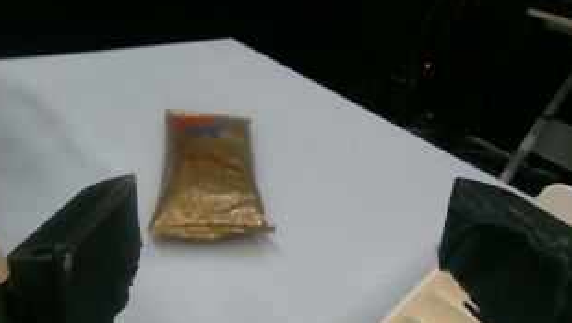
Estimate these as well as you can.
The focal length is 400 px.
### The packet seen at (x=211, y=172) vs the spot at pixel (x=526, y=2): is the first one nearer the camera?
Yes.

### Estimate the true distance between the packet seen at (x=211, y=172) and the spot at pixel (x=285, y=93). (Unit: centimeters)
28.6 centimeters.

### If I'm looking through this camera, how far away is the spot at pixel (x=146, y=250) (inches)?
11.5 inches.

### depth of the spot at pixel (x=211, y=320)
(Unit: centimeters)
25.5 centimeters.

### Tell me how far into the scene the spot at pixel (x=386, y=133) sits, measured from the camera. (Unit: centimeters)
55.9 centimeters.

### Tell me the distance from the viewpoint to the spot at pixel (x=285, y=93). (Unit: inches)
23.7 inches.

